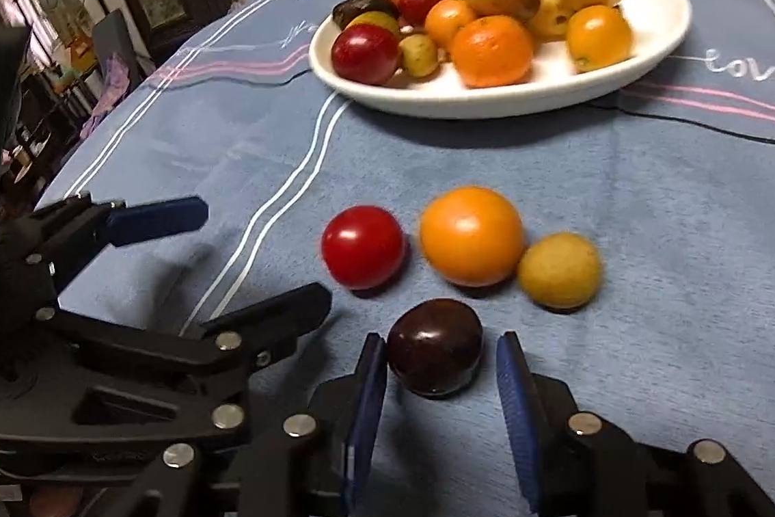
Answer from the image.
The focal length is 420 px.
The physical width of the yellow fruit located at (561, 266) comes out to 28mm.
A grasp on the orange fruit located at (470, 232) requires a jaw opening of about 34mm.
The yellow fruit located at (561, 266) and the white plate located at (656, 7) sit about 215mm from each other.
